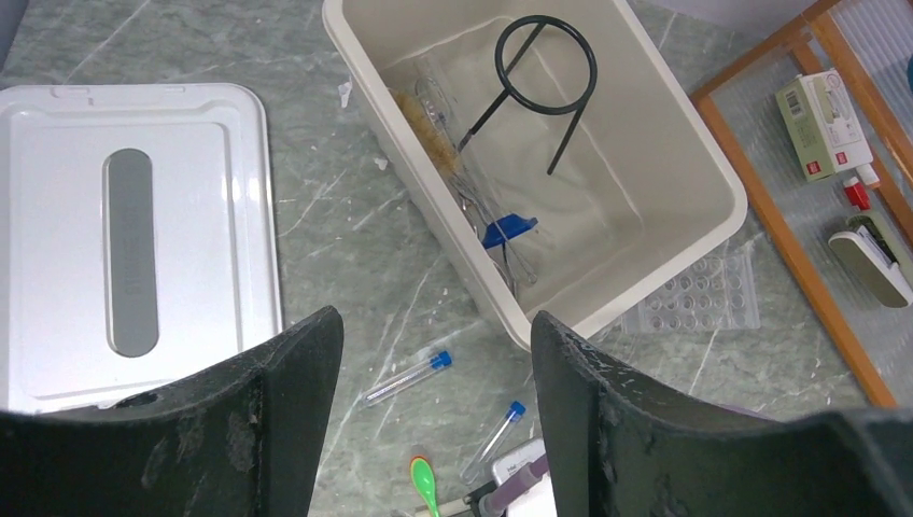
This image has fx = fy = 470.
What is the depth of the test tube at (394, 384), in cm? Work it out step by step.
True size ≈ 8.5 cm
Endpoints: (363, 401), (450, 356)
Size in the image = √((450 - 363)² + (401 - 356)²) = 98 px
Depth = focal length × true size / size in the image = 470 × 8.5 / 98 = 40.8 cm
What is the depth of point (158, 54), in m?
0.417
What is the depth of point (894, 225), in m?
0.540
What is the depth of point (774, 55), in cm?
42.4
